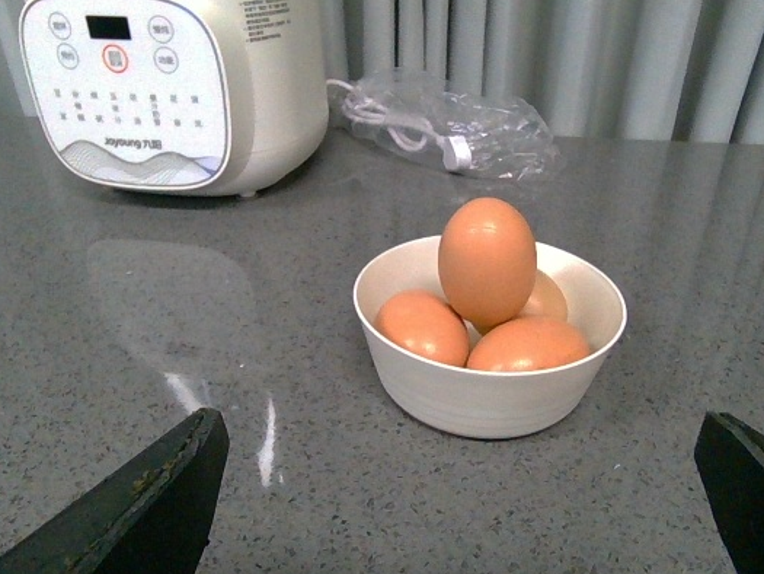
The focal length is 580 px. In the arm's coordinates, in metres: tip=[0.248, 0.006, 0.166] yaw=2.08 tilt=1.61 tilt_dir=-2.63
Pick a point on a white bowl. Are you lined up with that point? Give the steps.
White bowl: pixel (448, 396)
Where the gripper would land, going straight down: below the picture
Gap right in the picture ≈ 0.007 m
Gap up in the picture ≈ 0.101 m
Picture right, in the arm's axes = (cos(yaw), sin(yaw)) = (cos(2.08), sin(2.08)) = (-0.487, 0.873)
Picture up, in the arm's axes = (-sin(yaw), cos(yaw)) = (-0.873, -0.487)
Move = gap right × picture right + gap up × picture up = 0.007 × (-0.487, 0.873) + 0.101 × (-0.873, -0.487) = (-0.092, -0.043) m
Target = tip + move = (0.248, 0.006) + (-0.092, -0.043) = (0.156, -0.037) m
Length of the move = √((-0.092)² + (-0.043)²) = 0.102 m
Lined up (within 0.02 m)? 0.102 ≥ 0.02, so no
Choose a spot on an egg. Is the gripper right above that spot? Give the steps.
Egg: pixel (486, 261)
Where the gripper would land, going straight down: below the picture
Gap right in the picture ≈ 0.024 m
Gap up in the picture ≈ 0.135 m
Picture right, in the arm's axes = (cos(yaw), sin(yaw)) = (cos(2.08), sin(2.08)) = (-0.487, 0.873)
Picture up, in the arm's axes = (-sin(yaw), cos(yaw)) = (-0.873, -0.487)
Move = gap right × picture right + gap up × picture up = 0.024 × (-0.487, 0.873) + 0.135 × (-0.873, -0.487) = (-0.130, -0.045) m
Target = tip + move = (0.248, 0.006) + (-0.130, -0.045) = (0.118, -0.039) m
Length of the move = √((-0.130)² + (-0.045)²) = 0.138 m
Lined up (within 0.02 m)? 0.138 ≥ 0.02, so no
